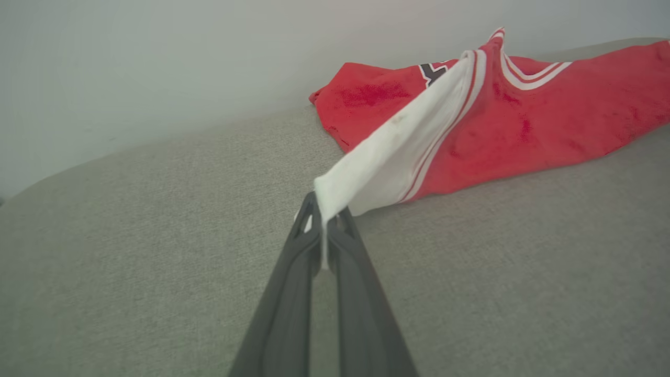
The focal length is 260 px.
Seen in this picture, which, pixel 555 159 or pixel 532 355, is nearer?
pixel 532 355

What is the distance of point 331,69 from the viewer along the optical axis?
467 millimetres

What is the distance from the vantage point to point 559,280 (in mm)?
159

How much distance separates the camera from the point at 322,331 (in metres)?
0.148

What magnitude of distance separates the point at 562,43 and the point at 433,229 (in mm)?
678

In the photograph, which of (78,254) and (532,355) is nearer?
(532,355)

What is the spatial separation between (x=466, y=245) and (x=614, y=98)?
22.3 centimetres

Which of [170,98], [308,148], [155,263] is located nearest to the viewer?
[155,263]

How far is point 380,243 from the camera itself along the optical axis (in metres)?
0.182

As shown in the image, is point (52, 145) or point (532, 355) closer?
point (532, 355)

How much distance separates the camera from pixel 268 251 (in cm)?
18.4

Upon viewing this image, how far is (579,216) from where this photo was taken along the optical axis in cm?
18.7

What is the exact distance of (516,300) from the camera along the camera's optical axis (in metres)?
0.153

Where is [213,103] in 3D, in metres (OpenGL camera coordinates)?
(-0.218, 0.139, -0.458)

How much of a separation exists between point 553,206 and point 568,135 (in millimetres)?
81

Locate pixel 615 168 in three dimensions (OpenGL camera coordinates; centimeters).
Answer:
(25.2, 1.0, -21.6)

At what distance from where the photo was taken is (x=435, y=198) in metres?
0.205

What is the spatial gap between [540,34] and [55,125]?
95.4 centimetres

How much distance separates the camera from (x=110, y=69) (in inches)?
14.84

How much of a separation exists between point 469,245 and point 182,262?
206 mm

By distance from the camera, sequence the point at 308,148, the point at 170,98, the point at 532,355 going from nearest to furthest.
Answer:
the point at 532,355
the point at 308,148
the point at 170,98

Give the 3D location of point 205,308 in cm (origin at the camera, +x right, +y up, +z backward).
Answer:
(-8.3, -8.2, -16.1)

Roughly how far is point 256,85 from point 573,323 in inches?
19.33
